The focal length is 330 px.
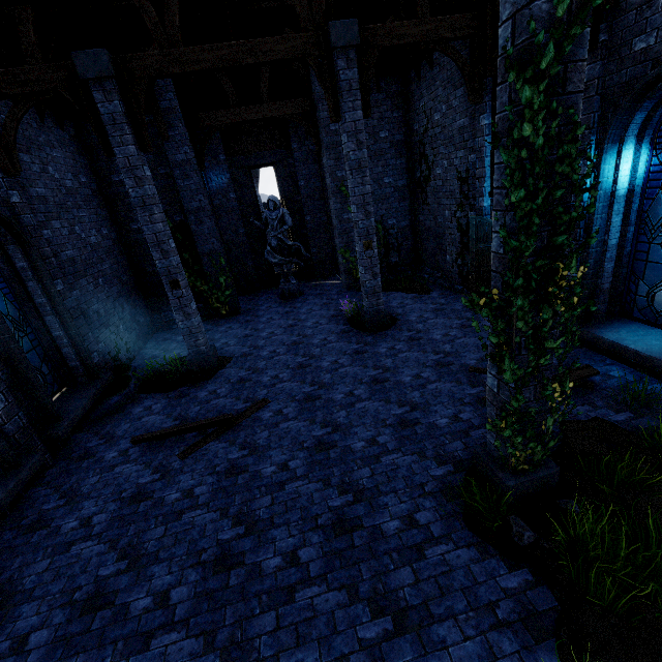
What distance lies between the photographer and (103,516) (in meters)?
4.99

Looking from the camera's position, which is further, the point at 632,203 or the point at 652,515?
the point at 632,203

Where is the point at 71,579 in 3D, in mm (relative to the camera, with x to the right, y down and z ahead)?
(-3254, 3124, 4156)

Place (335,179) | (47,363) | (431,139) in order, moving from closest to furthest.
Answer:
(47,363), (431,139), (335,179)

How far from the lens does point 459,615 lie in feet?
10.4

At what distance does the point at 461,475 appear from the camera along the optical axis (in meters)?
4.61

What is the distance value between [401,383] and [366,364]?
1.18 meters

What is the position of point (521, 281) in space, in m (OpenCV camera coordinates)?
(1.69, -0.43, 2.93)

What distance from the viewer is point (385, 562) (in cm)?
373

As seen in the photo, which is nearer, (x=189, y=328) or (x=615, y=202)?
(x=615, y=202)

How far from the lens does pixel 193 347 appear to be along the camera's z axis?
873cm

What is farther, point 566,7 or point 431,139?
point 431,139

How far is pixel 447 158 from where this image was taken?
10.3 meters

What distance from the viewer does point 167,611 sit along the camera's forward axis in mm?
3633

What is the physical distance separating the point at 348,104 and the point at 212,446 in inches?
306

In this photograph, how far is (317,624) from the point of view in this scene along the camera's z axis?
10.8 ft

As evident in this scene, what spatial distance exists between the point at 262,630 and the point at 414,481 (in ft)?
8.04

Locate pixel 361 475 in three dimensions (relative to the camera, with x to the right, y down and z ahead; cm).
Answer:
(45, 214, 490)

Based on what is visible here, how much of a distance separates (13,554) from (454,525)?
601 centimetres

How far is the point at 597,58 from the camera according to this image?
5.44 metres

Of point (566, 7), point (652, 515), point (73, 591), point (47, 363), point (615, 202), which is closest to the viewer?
point (566, 7)

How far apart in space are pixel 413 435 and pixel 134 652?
13.9 ft

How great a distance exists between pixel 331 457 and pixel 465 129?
366 inches
